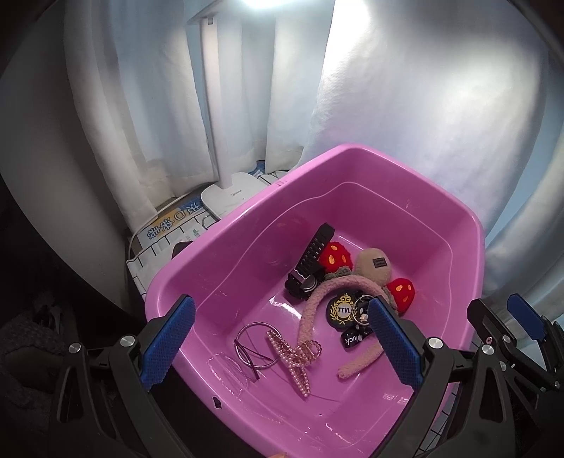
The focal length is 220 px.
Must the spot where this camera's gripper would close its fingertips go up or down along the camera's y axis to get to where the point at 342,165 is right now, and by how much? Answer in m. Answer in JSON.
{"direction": "up", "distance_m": 0.139}

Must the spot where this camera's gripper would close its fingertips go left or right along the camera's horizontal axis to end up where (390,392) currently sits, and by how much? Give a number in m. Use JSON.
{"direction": "right", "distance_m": 0.118}

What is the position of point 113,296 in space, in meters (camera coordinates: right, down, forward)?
(-0.508, 0.184, 0.484)

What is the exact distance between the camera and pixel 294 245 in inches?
12.50

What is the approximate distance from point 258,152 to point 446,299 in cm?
51.1

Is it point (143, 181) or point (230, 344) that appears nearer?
point (230, 344)

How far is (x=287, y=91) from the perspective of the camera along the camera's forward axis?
0.352 metres

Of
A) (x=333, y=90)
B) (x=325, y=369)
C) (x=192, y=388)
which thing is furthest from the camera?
(x=325, y=369)

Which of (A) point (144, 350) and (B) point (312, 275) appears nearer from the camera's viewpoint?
(A) point (144, 350)

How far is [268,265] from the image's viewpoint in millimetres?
287

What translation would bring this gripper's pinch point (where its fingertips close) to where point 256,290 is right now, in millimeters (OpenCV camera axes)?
(-36, 44, 168)

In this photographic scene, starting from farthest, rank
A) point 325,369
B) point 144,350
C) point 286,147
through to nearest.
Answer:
point 286,147, point 325,369, point 144,350

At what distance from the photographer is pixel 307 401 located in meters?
0.238

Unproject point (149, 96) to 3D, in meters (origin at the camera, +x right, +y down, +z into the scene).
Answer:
(-0.241, -0.252, 0.276)

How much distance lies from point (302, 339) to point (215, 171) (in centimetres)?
37.9

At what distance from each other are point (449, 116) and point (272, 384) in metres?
0.446

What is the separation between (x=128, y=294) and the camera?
0.535 m

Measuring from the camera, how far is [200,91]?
304mm

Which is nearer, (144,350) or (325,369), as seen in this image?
(144,350)

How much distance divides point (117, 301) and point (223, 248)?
581 mm

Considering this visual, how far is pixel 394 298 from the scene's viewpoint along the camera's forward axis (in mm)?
300

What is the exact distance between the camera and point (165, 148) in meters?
0.379

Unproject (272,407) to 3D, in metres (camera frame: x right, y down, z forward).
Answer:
(-0.010, 0.169, 0.164)

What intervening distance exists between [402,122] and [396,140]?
3.2cm

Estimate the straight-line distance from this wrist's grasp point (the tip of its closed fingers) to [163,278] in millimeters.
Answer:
101

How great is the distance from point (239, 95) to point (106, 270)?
546 millimetres

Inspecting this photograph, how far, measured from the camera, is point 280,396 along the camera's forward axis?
0.240 meters
